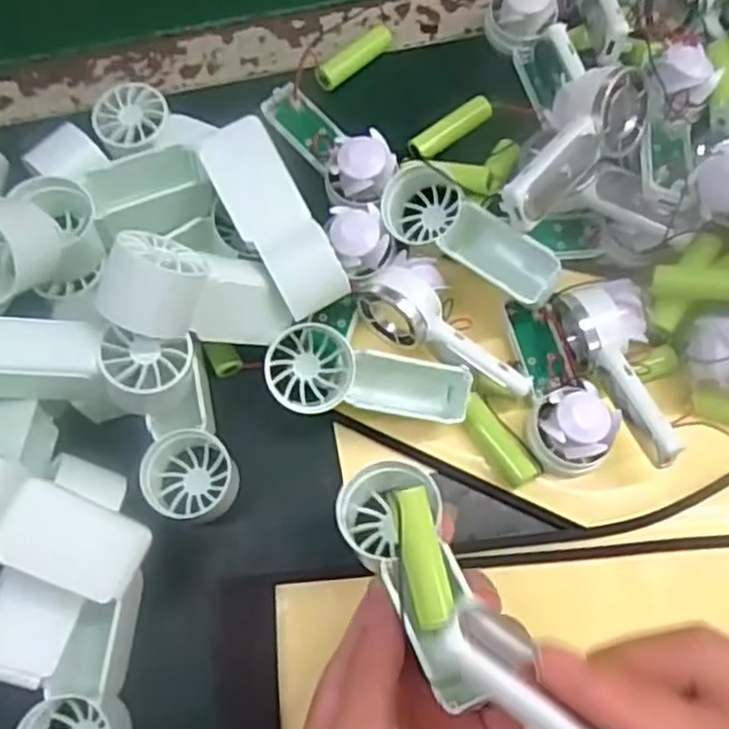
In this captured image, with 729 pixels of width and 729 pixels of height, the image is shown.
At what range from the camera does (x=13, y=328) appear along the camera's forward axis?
306 millimetres

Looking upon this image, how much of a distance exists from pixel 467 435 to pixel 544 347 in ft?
0.198

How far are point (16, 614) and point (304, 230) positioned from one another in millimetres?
204

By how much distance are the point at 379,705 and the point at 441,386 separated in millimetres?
159

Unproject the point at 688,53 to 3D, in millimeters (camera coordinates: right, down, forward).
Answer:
(158, -152, 354)

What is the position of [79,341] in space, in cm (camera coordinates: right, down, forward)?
(-12.1, -1.0, 30.8)

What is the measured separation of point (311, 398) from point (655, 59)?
0.238 metres

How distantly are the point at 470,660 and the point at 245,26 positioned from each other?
0.387 meters

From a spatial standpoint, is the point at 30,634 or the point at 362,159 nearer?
the point at 30,634

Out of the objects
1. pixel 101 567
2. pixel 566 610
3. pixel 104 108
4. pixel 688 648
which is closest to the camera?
pixel 688 648

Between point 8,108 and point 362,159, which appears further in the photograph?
point 8,108

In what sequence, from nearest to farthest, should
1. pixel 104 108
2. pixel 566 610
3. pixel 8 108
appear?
pixel 566 610, pixel 104 108, pixel 8 108

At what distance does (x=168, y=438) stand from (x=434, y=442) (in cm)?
12.7

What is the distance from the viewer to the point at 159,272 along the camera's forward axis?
0.944 ft

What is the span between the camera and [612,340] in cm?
33.6

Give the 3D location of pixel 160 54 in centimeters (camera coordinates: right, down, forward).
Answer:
(-12.2, -18.5, 43.3)

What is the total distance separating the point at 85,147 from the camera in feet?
1.222

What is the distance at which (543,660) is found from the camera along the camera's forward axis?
0.204 m

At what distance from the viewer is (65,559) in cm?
28.6

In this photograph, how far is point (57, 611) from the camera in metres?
0.302

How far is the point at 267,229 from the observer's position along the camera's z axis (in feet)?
1.096

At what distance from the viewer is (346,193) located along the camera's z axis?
0.382m

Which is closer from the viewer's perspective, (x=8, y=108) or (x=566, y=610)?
(x=566, y=610)
